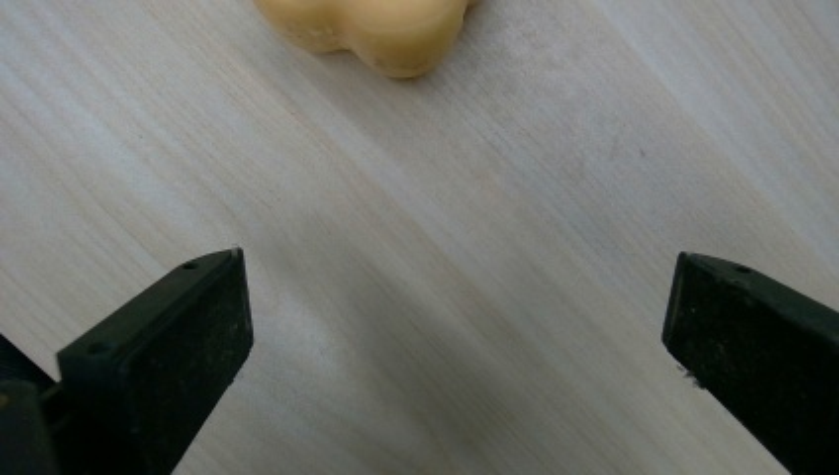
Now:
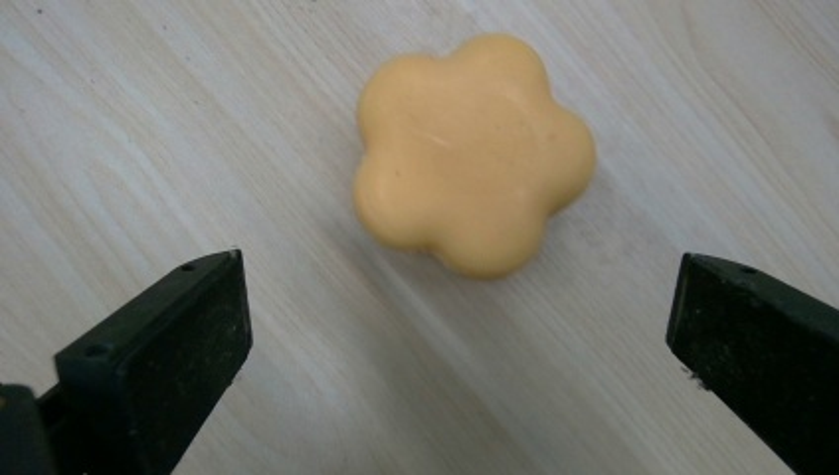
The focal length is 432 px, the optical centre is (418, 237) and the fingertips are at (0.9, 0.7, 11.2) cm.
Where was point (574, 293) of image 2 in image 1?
[517, 104]
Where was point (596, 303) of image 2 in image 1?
[542, 113]
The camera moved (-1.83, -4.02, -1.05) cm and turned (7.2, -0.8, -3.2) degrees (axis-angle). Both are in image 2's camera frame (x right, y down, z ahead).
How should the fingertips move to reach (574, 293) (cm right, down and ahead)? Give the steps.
In image 1: (517, 104)
Lens distortion: small
With the camera's turn undone = (517, 104) rotated by (-7.2, 0.8, 3.2) degrees = (526, 167)
Parallax in y = 167 − 293 = -126 px
Pixels from centre = 167 − 237 = -70 px
Depth = (focal length × move down − pixels from centre × move ahead) / parallax = (432 × (-4.02) − (-70) × (-1.05)) / (-126) = (-1736.64 − 73.5) / (-126) = -1810.14 / (-126) = 14.4 cm
Right of the camera = (x − centre x) × depth / focal length = (574 − 418) × 14.4 / 432 = 5.2 cm
Down from the camera = (y − centre y) × depth / focal length = (293 − 237) × 14.4 / 432 = 1.9 cm
Offset = (right, down, depth) − fingertips = (5.2, 1.9, 14.4) − (0.9, 0.7, 11.2) = (4.3, 1.2, 3.2) cm
Between the fingers? no
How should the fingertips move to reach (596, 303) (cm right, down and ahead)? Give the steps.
In image 1: (542, 113)
Lens distortion: small
With the camera's turn undone = (542, 113) rotated by (-7.2, 0.8, 3.2) degrees = (550, 177)
Parallax in y = 177 − 303 = -126 px
Pixels from centre = 177 − 237 = -60 px
Depth = (focal length × move down − pixels from centre × move ahead) / parallax = (432 × (-4.02) − (-60) × (-1.05)) / (-126) = (-1736.64 − 63) / (-126) = -1799.64 / (-126) = 14.3 cm
Right of the camera = (x − centre x) × depth / focal length = (596 − 418) × 14.3 / 432 = 5.9 cm
Down from the camera = (y − centre y) × depth / focal length = (303 − 237) × 14.3 / 432 = 2.2 cm
Offset = (right, down, depth) − fingertips = (5.9, 2.2, 14.3) − (0.9, 0.7, 11.2) = (5.0, 1.5, 3.1) cm
Between the fingers? no
